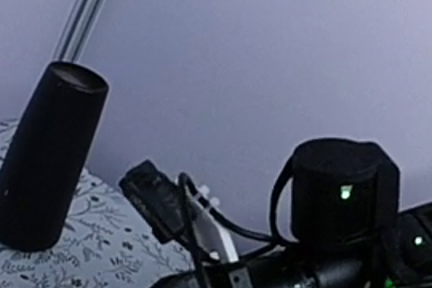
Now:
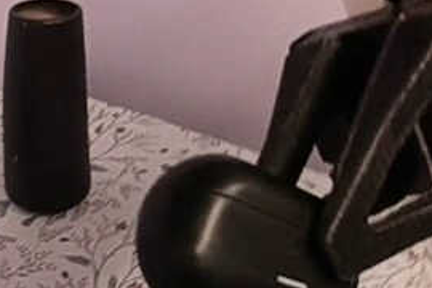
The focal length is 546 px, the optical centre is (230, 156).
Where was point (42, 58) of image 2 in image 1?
[62, 117]
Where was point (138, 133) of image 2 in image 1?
[109, 207]
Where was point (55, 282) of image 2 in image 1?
out of view
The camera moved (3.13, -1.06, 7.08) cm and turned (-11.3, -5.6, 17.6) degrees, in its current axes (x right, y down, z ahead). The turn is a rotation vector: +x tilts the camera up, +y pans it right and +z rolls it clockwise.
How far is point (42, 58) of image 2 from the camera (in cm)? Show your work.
Same point in image 1: (62, 117)
Lens distortion: too large to triangulate
Depth ~ 47.3 cm
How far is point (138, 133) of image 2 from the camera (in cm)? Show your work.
Same point in image 1: (109, 207)
Lens distortion: small
Without the rotation = (109, 207) rotated by (11.3, 5.6, -17.6) degrees = (168, 126)
Disparity in x = 168 - 138 = 30 px
Pixels from centre = 168 - 230 = -62 px
Depth = (focal length * move right - pixels from centre * move ahead) / disparity = (546 * 3.13 - (-62) * 7.08) / 30 = (1708.98 - (-438.96)) / 30 = 2147.94 / 30 = 71.6 cm
